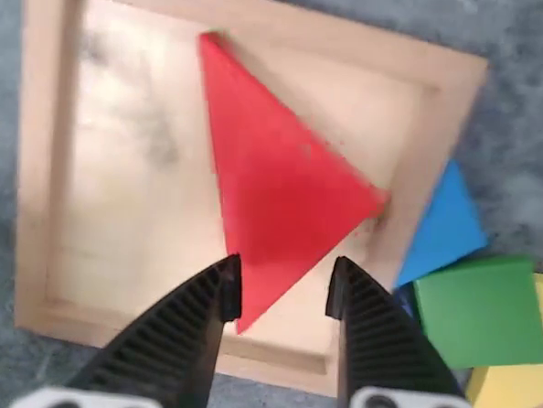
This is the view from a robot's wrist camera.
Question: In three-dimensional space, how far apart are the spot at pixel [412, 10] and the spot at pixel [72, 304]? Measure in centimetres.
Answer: 14.6 centimetres

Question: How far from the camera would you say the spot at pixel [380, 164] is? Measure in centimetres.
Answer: 12.2 centimetres

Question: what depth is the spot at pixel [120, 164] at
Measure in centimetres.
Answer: 13.1 centimetres

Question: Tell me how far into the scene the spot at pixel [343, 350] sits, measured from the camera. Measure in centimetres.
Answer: 9.0 centimetres

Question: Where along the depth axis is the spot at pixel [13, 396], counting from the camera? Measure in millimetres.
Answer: 171 millimetres

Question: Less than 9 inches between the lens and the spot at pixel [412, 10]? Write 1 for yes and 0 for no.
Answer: 1

